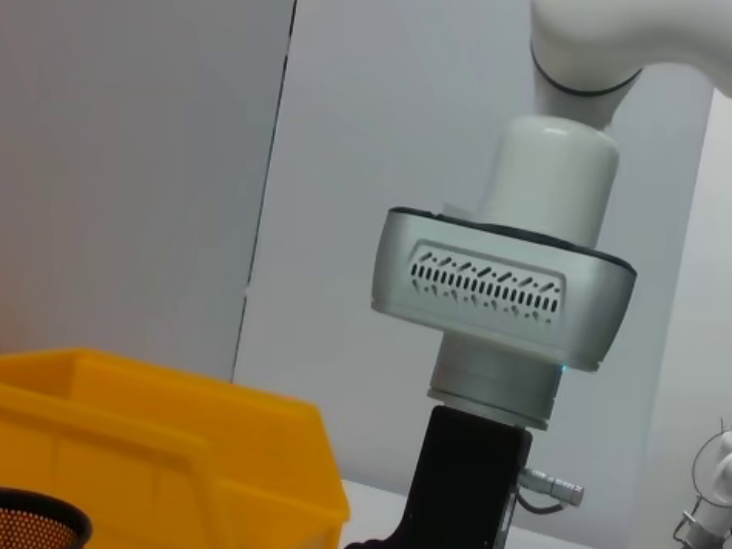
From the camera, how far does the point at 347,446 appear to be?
0.894m

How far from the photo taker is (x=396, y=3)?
0.878 metres

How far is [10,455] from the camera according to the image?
0.505m

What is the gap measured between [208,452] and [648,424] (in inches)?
19.20

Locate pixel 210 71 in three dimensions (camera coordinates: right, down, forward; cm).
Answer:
(-12.9, -16.8, 78.2)

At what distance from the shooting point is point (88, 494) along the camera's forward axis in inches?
19.19

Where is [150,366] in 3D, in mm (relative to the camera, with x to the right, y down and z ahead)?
(-142, 61, 624)

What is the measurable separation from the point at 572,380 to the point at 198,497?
461mm

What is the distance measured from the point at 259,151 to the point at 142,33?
0.733 ft

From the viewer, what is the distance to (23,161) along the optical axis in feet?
1.953

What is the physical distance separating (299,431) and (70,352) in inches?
6.74

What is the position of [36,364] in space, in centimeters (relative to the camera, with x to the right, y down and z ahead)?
(-20.8, 5.7, 60.2)

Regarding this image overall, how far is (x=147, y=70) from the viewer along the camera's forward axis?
70.0 centimetres

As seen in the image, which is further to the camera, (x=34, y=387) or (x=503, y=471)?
(x=34, y=387)

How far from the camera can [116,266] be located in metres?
0.707

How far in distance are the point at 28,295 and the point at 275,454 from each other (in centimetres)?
19.5

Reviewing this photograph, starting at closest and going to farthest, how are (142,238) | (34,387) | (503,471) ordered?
1. (503,471)
2. (34,387)
3. (142,238)

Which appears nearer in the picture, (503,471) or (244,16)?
(503,471)

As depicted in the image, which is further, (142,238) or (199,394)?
(142,238)

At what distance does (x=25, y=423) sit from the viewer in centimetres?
50.1

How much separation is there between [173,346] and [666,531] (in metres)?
1.912

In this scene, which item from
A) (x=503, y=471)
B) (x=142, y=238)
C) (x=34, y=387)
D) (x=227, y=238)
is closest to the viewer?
(x=503, y=471)

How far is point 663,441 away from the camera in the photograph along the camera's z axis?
2.379 meters
